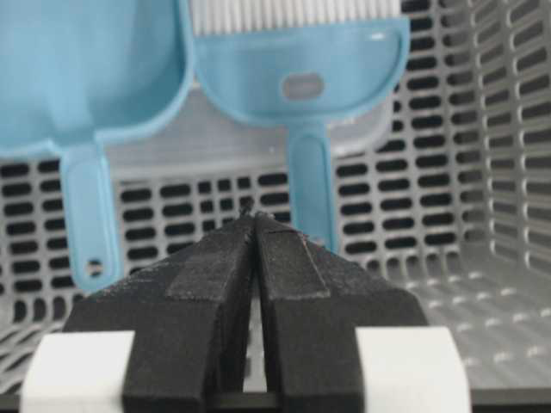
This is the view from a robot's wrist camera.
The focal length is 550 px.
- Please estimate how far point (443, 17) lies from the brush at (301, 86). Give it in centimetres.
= 14
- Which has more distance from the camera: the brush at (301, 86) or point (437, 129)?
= point (437, 129)
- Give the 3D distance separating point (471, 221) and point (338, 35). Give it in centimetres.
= 16
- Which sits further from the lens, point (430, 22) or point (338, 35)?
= point (430, 22)
